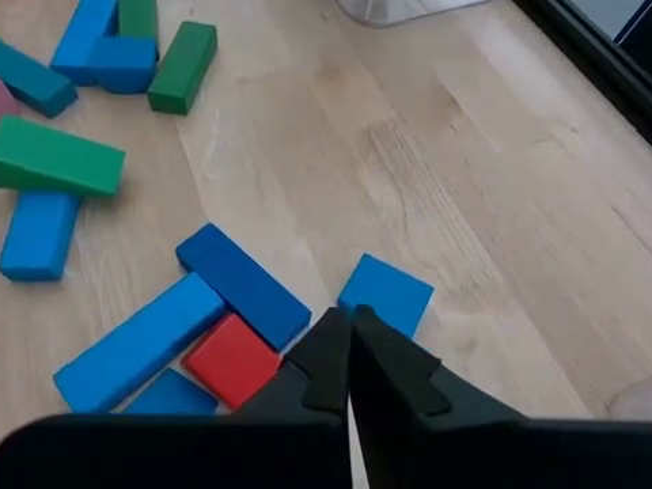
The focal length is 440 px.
[request] In terms of distance from the camera, by what margin does the spot at pixel (120,50) exceed the spot at pixel (290,268)?
[reply] 4.0 centimeters.
[request] In terms of distance from the camera, by what margin does the spot at pixel (552,198) exceed the spot at pixel (588,342)?
[reply] 4.6 centimeters.
[request] In terms of distance from the camera, by what margin does the spot at pixel (416,299) exceed the spot at pixel (347,332)?
[reply] 12.2 centimeters.
[request] how far is the spot at pixel (290,268) from the spot at pixel (120,50) in real life
[reply] 17.9 centimeters.
